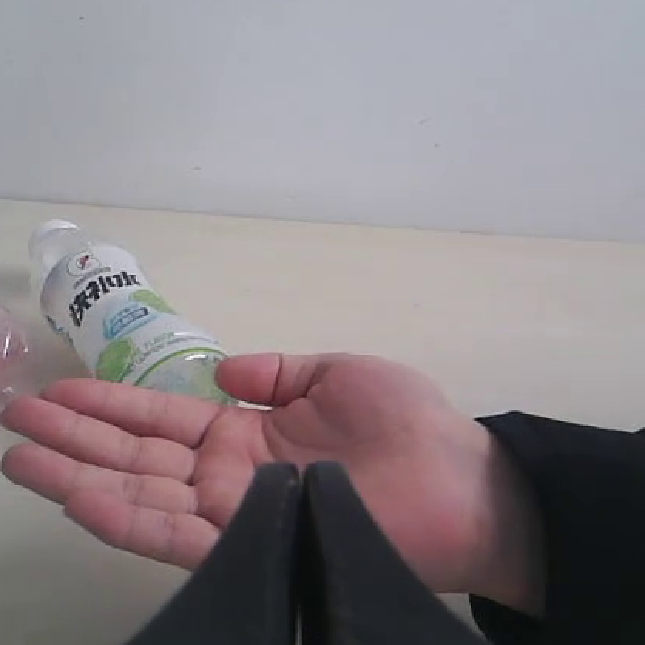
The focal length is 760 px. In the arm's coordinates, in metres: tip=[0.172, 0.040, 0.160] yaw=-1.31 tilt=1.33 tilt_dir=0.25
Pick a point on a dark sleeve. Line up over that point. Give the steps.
Dark sleeve: at (639, 536)
Where the gripper would land: below the image
Offset right in the image ≈ 0.103 m
Offset up in the image ≈ 0.065 m
Image right, in the arm's axes = (cos(yaw), sin(yaw)) = (cos(-1.31), sin(-1.31)) = (0.258, -0.966)
Image up, in the arm's axes = (-sin(yaw), cos(yaw)) = (0.966, 0.258)
Move = offset right × image right + offset up × image up = 0.103 × (0.258, -0.966) + 0.065 × (0.966, 0.258) = (0.089, -0.083) m
Goal = tip + move = (0.172, 0.040) + (0.089, -0.083) = (0.261, -0.043) m
Distance to move = √(0.089² + (-0.083)²) = 0.122 m
Lined up before the move (within 0.02 m)? 0.122 ≥ 0.02, so no
